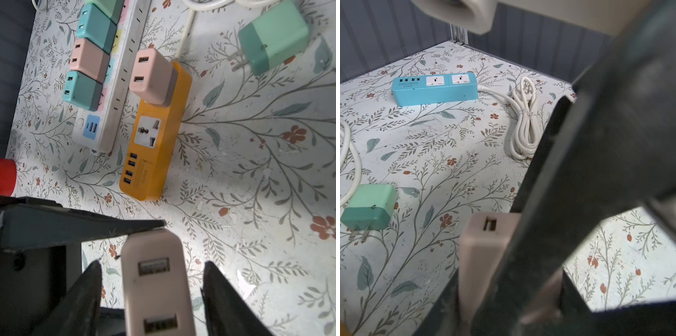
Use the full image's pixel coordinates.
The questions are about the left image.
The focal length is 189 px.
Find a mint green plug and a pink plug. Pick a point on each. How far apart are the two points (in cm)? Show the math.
Mint green plug: at (274, 48), depth ≈ 16.5 cm
Pink plug: at (152, 76), depth ≈ 18.1 cm
Difference across the image ≈ 10.9 cm
Depth difference = 18.1 - 16.5 = 1.6 cm
Distance = sqrt(difference across the image^2 + depth difference^2) = sqrt(10.9^2 + 1.6^2) = 11.0 cm
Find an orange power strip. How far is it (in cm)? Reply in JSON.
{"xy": [155, 145], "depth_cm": 22.4}
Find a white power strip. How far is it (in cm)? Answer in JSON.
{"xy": [123, 72], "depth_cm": 28.5}
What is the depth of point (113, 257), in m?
0.285
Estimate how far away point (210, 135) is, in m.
0.218
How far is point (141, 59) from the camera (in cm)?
19.0
